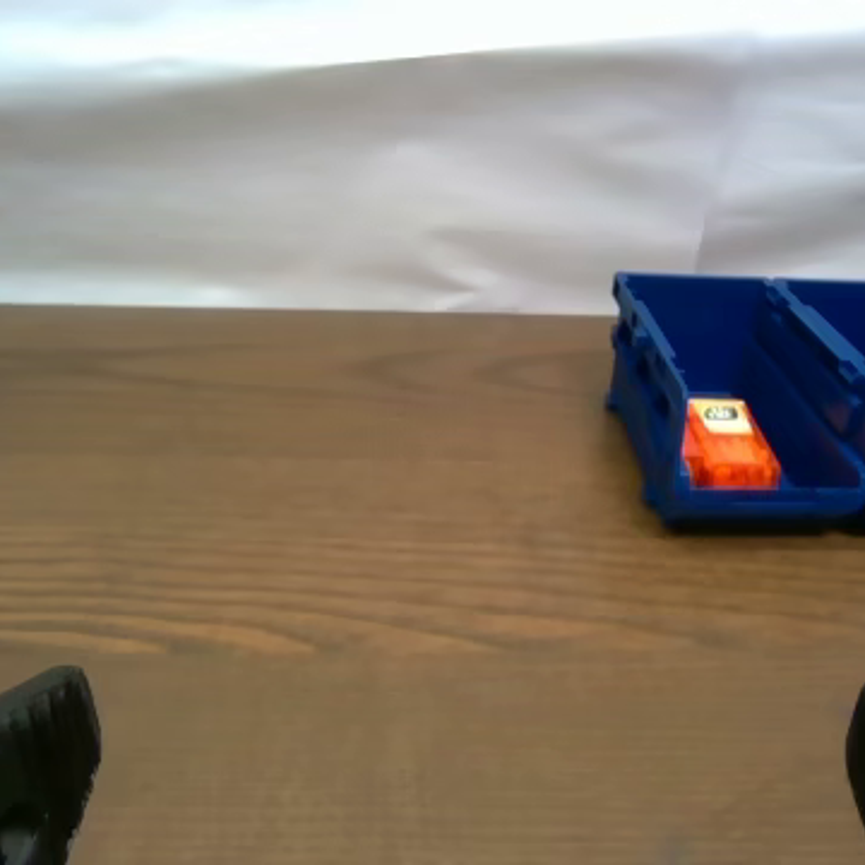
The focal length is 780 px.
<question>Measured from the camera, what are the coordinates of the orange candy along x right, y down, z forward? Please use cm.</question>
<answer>(13.8, 0.9, 39.7)</answer>
